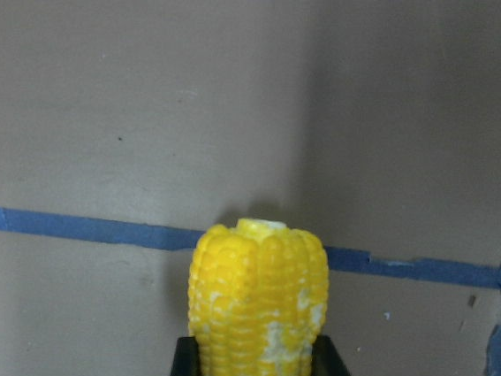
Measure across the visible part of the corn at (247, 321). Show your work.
Real size ≈ 4.6 cm
Edge pixels: (189, 321), (323, 321)
Size in pixels = 323 - 189 = 134 px
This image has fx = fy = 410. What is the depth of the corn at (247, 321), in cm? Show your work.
Distance = focal length · real size / size in pixels = 410 · 4.6 / 134 = 14.1 cm
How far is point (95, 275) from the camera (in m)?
0.179
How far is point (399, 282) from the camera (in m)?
0.177
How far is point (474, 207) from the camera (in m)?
0.172
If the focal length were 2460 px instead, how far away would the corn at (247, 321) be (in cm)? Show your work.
Distance = focal length · real size / size in pixels = 2460 · 4.6 / 134 = 84.4 cm
